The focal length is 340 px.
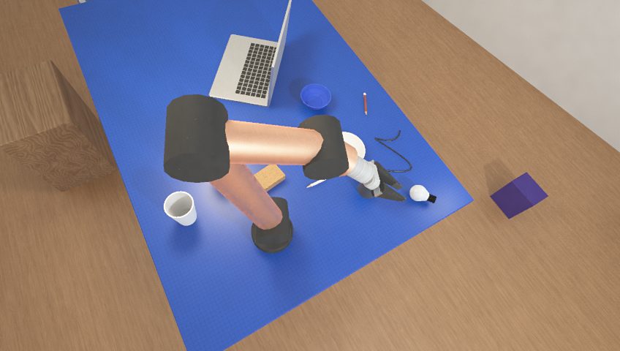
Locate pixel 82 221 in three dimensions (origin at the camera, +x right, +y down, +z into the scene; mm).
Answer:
(-1267, 255, 1874)

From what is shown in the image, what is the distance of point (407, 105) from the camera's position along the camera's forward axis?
246.8 cm

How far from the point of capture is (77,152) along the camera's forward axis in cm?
174.7

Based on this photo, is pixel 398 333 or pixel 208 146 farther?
pixel 398 333

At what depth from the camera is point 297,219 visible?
3.424 ft

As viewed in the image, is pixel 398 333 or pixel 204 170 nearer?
pixel 204 170

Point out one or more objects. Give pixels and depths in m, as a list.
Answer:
- bowl [315, 96]: 1.262 m
- bulb [421, 194]: 1.067 m
- cup [180, 208]: 1.004 m

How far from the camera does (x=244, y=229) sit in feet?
3.33

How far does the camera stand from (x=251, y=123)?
57.0 centimetres

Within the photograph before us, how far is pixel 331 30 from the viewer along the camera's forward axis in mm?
1439

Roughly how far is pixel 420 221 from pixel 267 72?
0.78 meters

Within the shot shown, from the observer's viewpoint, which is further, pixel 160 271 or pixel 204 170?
pixel 160 271

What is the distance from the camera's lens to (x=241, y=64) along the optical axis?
1.29m

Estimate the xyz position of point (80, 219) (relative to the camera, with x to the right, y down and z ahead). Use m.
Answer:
(-1.285, 0.247, 1.876)

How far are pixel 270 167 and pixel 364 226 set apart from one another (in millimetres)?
351

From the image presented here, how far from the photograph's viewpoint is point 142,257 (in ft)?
5.96

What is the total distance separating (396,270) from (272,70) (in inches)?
53.84
